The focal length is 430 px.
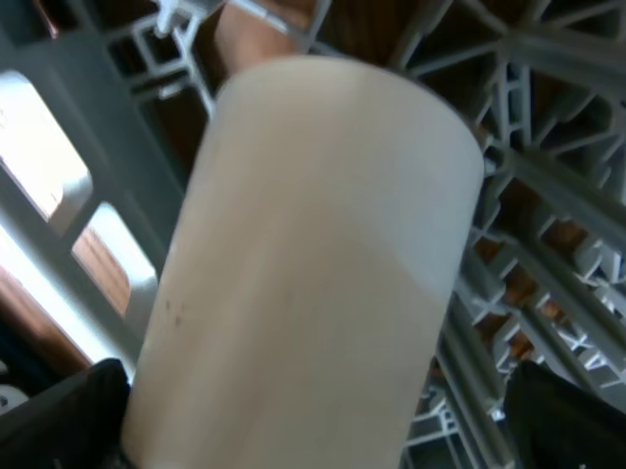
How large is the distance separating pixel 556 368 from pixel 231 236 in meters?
0.217

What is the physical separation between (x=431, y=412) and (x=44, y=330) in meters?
0.250

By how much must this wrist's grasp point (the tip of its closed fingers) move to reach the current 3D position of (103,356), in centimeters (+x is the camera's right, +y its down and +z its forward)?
(-5.7, 0.0, 2.2)

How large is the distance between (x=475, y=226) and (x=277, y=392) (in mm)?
157

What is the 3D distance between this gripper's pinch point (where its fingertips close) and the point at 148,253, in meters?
0.076

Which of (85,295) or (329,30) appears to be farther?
(329,30)

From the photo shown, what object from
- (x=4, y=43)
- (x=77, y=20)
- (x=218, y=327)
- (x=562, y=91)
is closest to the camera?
(x=218, y=327)

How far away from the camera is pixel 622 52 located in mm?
117

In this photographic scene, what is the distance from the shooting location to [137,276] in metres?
0.142

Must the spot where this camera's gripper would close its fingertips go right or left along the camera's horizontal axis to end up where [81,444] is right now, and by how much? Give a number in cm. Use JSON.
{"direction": "left", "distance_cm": 4.5}

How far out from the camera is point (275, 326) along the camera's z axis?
76mm

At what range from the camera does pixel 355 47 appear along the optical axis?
0.541 ft

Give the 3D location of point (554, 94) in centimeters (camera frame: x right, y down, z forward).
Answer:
(10.5, -6.1, 18.2)

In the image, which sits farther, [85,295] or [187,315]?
[85,295]

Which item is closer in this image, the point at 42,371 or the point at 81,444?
the point at 81,444

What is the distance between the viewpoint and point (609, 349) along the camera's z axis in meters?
0.165

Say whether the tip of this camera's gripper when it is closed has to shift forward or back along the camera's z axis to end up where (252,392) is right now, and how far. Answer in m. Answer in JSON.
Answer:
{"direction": "back", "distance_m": 0.020}

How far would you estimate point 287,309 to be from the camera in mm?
76

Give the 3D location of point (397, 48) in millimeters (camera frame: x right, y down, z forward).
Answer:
(32, -71, 162)

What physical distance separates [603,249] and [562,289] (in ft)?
0.245

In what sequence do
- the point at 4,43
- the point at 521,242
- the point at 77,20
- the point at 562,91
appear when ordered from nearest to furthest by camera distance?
the point at 4,43 → the point at 77,20 → the point at 562,91 → the point at 521,242

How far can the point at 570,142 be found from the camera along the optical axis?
7.56 inches

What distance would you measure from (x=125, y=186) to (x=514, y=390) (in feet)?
0.406

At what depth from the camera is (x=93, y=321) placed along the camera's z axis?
11.2cm

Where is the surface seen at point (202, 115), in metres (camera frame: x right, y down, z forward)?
(-0.045, -0.049, 0.173)

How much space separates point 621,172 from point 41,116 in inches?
9.37

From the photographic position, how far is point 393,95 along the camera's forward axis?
0.253 feet
